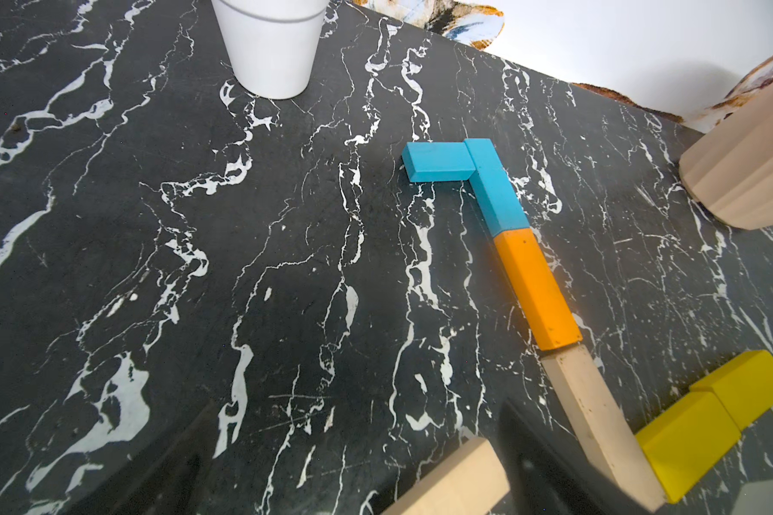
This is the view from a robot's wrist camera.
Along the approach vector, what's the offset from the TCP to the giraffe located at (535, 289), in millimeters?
about 115 mm
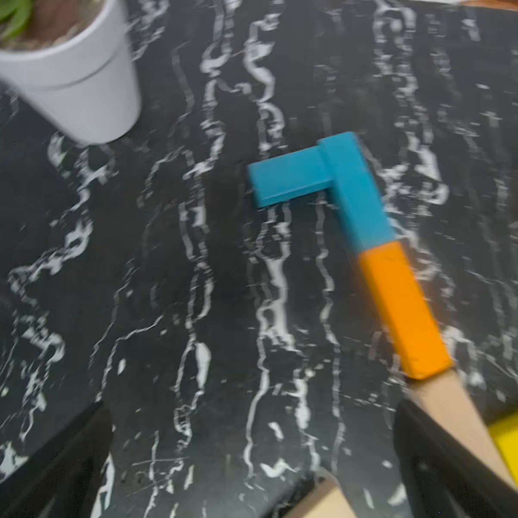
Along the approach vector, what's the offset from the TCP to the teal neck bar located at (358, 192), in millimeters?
about 150 mm
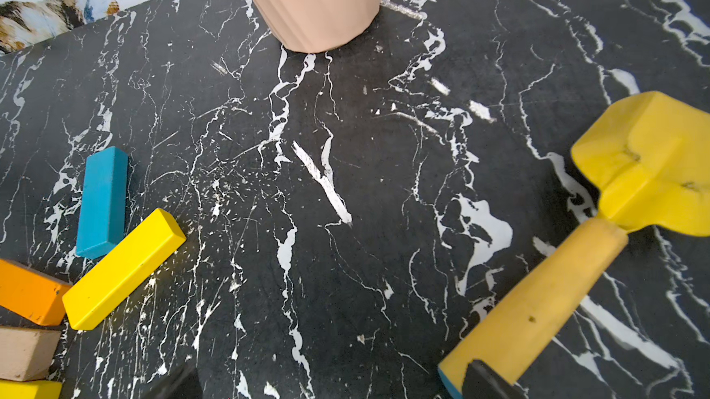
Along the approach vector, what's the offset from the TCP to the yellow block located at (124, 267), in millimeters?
about 95 mm
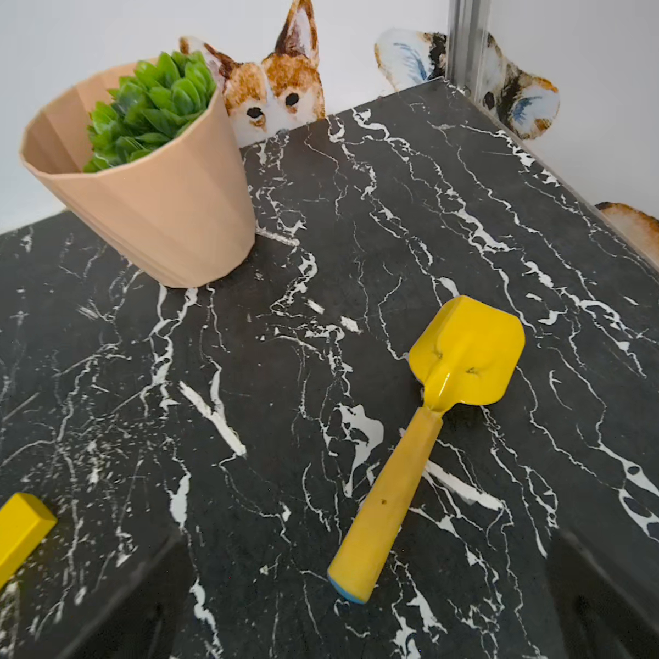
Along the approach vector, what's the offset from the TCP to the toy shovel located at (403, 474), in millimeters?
about 90 mm
